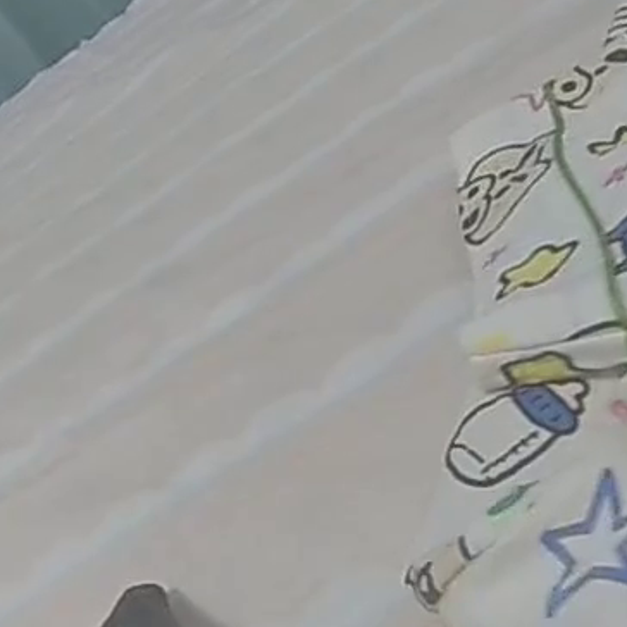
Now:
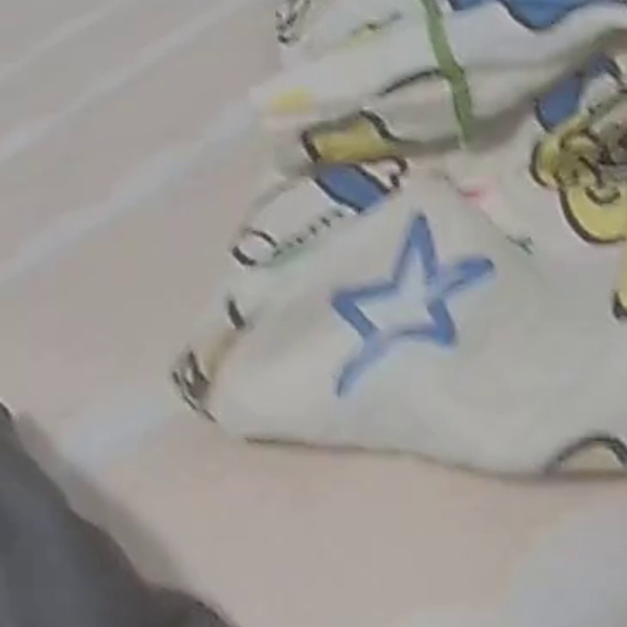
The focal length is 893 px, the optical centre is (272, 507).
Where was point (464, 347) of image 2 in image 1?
out of view
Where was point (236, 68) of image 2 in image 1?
[427, 255]
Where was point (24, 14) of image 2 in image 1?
[214, 167]
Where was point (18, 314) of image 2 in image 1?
[256, 493]
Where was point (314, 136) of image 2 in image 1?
[512, 367]
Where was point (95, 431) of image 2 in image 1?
[338, 612]
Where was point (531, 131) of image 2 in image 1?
out of view
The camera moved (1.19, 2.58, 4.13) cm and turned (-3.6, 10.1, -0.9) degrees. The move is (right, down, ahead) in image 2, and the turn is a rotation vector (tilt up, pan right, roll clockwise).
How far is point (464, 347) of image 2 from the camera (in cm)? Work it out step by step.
In image 1: out of view, so can't triangulate
Depth by eye ≈ 11.7 cm
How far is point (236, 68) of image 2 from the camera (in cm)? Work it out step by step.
In image 1: (427, 255)
Lens distortion: too large to triangulate
Depth by eye ≈ 23.6 cm
